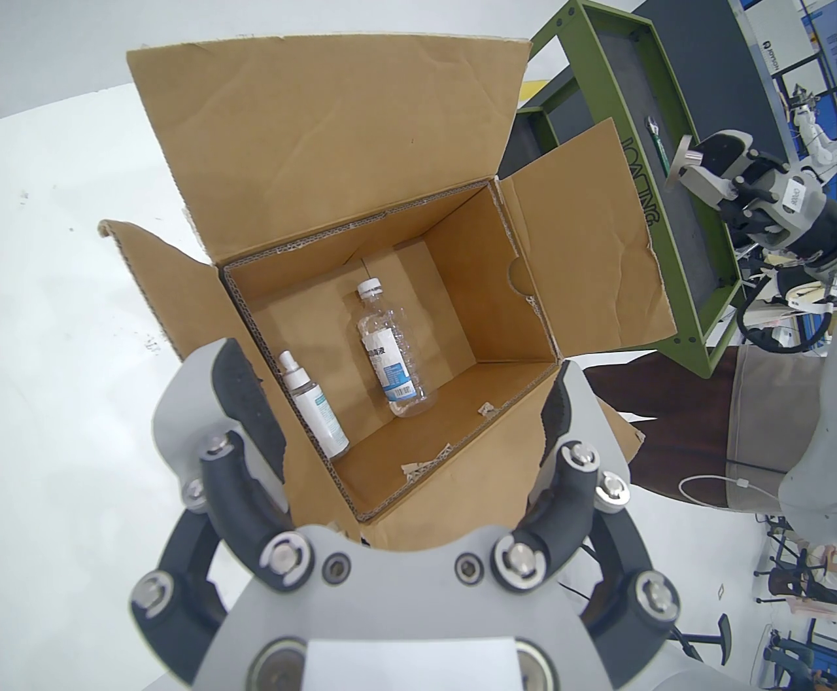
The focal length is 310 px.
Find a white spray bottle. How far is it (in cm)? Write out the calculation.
Position in the image: (314, 407)
Edges: (284, 351), (339, 455)
Apparent size = √((339 - 284)² + (455 - 351)²) = 118 px
Physical size ≈ 13.8 cm
Depth = focal length · physical size / apparent size = 310 · 13.8 / 118 = 36.3 cm
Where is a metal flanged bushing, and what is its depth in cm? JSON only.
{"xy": [686, 157], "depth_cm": 29.1}
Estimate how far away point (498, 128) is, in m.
0.30
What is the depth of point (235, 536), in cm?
6.4
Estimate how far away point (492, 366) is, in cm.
46.4
